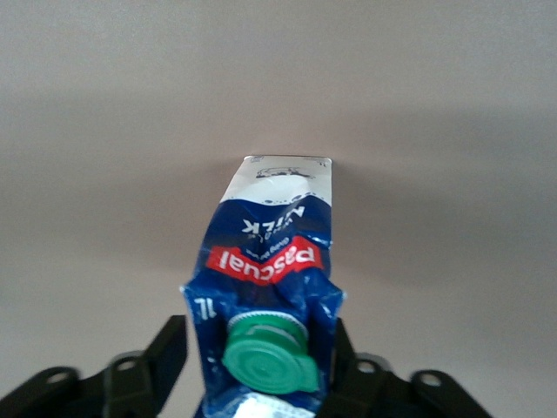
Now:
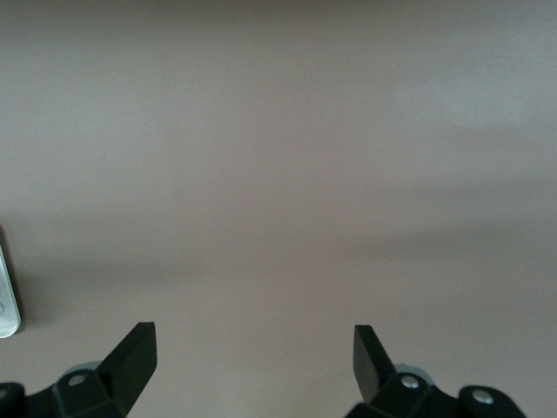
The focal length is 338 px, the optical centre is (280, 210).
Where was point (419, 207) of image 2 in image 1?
out of view
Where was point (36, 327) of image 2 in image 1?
out of view
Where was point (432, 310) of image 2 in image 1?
out of view
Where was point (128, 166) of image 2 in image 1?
[120, 50]
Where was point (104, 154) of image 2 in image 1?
[72, 17]
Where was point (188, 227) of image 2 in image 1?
[227, 183]
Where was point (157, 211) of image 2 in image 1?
[173, 146]
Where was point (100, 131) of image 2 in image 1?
out of view
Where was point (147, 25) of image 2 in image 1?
out of view
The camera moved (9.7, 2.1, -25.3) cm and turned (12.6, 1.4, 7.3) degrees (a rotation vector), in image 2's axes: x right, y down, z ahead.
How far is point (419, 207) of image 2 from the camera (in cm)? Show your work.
In image 1: out of view, so can't triangulate
Estimated depth: about 53.5 cm
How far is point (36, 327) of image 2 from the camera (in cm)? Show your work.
In image 1: out of view, so can't triangulate
Estimated depth: about 59.4 cm
